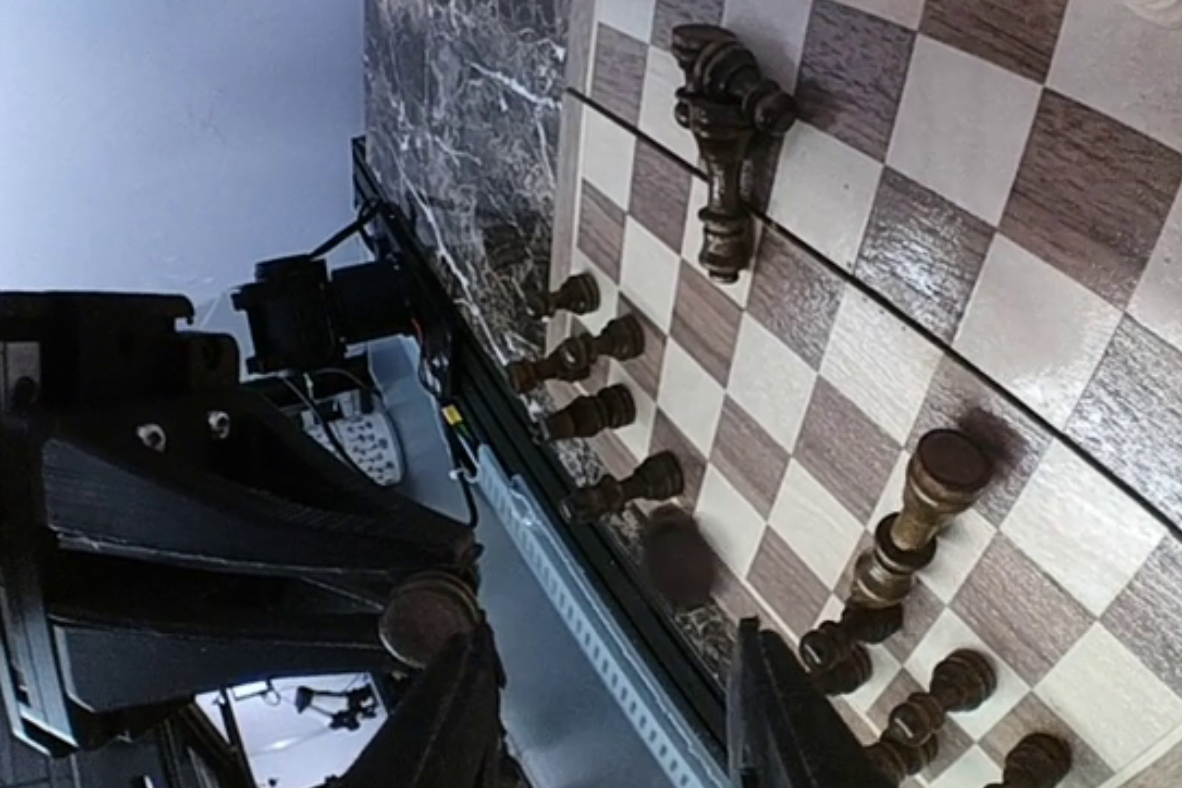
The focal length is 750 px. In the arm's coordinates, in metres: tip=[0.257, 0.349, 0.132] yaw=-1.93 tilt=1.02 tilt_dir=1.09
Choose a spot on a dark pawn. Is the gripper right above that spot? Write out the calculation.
Dark pawn: pixel (658, 479)
Where the gripper would land: (977, 463)
Error right in the image ≈ -0.115 m
Error up in the image ≈ -0.067 m
Image right, in the arm's axes = (cos(yaw), sin(yaw)) = (cos(-1.93), sin(-1.93)) = (-0.352, -0.936)
Image up, in the arm's axes = (-sin(yaw), cos(yaw)) = (0.936, -0.352)
Move = error right × image right + error up × image up = -0.115 × (-0.352, -0.936) + (-0.067) × (0.936, -0.352) = (-0.022, 0.131) m
New position = tip + move = (0.257, 0.349) + (-0.022, 0.131) = (0.235, 0.480) m
Distance to move = √((-0.022)² + 0.131²) = 0.133 m
Lined up (within 0.02 m)? 0.133 ≥ 0.02, so no
